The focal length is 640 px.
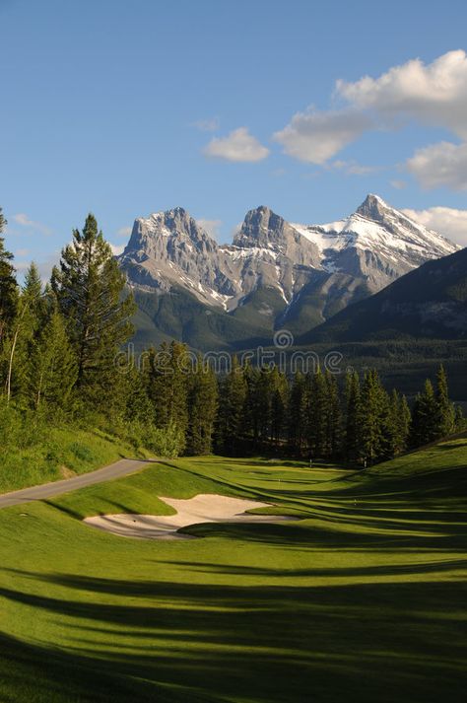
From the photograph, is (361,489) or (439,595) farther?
(361,489)

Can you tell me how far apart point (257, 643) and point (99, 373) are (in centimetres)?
4844

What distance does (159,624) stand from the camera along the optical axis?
14055mm

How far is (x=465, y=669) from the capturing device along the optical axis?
10.7 meters

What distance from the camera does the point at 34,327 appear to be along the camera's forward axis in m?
60.6

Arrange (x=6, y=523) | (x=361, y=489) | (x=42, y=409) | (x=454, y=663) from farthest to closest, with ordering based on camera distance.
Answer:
(x=361, y=489) > (x=42, y=409) > (x=6, y=523) > (x=454, y=663)

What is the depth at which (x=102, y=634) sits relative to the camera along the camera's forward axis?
1304 cm

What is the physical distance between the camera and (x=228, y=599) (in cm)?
1661

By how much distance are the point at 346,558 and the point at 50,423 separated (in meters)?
30.7

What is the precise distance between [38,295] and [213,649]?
64.5m

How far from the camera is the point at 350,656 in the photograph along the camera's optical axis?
11.6 m

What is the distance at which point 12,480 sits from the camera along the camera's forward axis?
34469 millimetres

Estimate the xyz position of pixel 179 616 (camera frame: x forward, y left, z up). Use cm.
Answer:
(1474, 123, -606)

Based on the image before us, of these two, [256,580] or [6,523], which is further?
[6,523]

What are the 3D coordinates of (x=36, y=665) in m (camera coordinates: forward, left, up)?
(9.19, 2.80, -4.47)

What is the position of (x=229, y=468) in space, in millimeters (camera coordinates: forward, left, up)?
(78875, 543, -14353)

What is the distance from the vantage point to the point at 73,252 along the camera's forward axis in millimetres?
57438

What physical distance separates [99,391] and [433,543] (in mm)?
37889

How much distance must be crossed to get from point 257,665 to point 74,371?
4522cm

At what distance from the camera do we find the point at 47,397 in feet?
167

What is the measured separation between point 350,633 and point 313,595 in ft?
12.5

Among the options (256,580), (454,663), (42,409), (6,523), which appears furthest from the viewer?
(42,409)

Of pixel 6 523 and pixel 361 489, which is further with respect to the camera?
pixel 361 489
